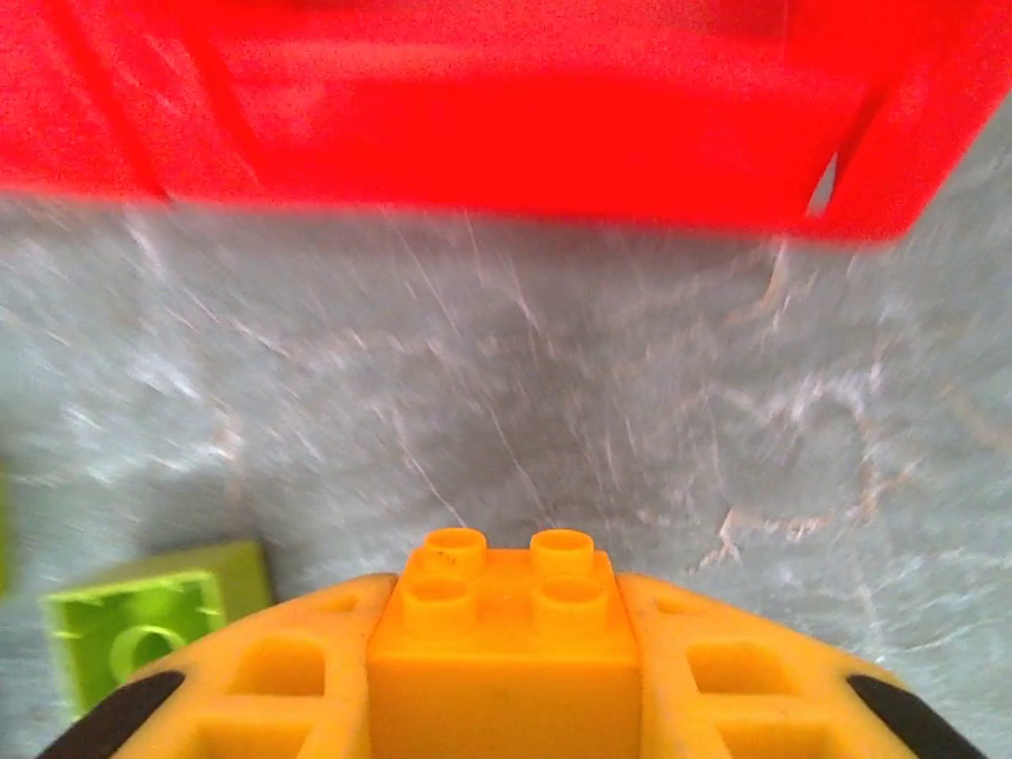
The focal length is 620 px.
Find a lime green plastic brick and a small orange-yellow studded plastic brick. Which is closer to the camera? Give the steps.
Lime green plastic brick: at (114, 623), depth ≈ 11.6 cm
Small orange-yellow studded plastic brick: at (503, 655), depth ≈ 6.0 cm
Comparison: 6.0 < 11.6
Answer: small orange-yellow studded plastic brick
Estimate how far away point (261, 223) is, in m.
0.13
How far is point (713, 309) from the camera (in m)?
0.13
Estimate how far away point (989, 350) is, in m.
0.13
